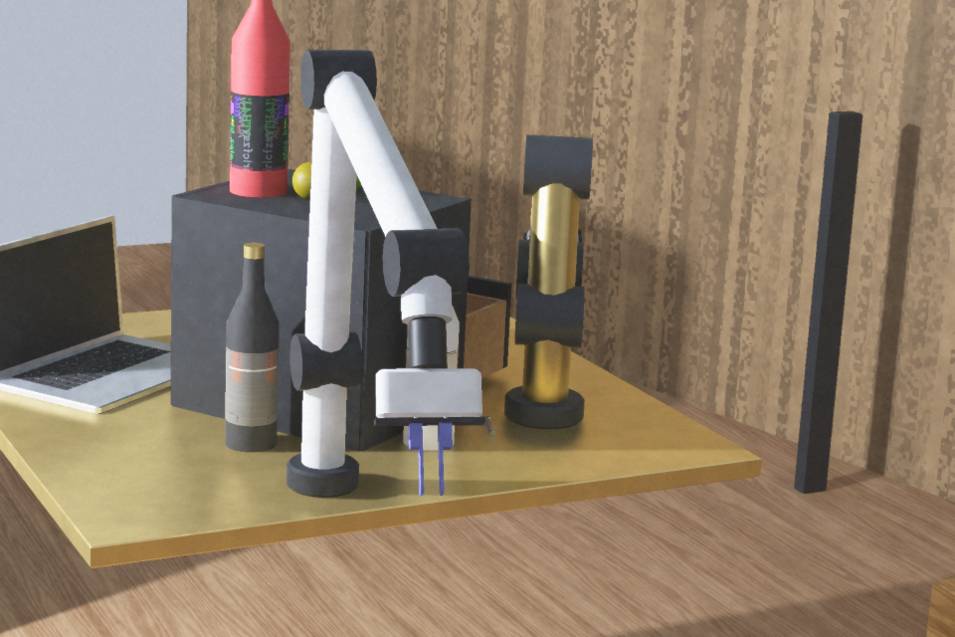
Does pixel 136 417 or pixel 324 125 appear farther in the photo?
pixel 136 417

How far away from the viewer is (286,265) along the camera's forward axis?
9.631ft

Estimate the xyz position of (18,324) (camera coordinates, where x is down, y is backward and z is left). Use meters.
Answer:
(0.010, -3.197, 0.732)

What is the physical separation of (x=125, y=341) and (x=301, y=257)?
0.59m

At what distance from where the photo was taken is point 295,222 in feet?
9.55

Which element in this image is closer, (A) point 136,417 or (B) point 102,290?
(A) point 136,417

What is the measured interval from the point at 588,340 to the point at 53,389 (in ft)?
11.30

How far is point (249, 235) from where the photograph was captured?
295.8 cm

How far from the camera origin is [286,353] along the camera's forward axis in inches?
116.93

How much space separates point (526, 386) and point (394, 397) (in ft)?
2.73

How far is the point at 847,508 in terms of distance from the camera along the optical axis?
5276mm

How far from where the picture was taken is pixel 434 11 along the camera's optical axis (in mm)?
6788

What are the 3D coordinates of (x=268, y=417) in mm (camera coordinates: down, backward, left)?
(144, -2913, 305)

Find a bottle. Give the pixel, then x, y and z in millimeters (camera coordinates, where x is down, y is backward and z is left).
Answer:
[252,361], at (62, -2879, 324)

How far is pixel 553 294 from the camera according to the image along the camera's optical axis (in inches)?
120.37

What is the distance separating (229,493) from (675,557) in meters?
2.31

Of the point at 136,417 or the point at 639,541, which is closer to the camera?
the point at 136,417

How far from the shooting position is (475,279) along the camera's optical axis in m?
3.32
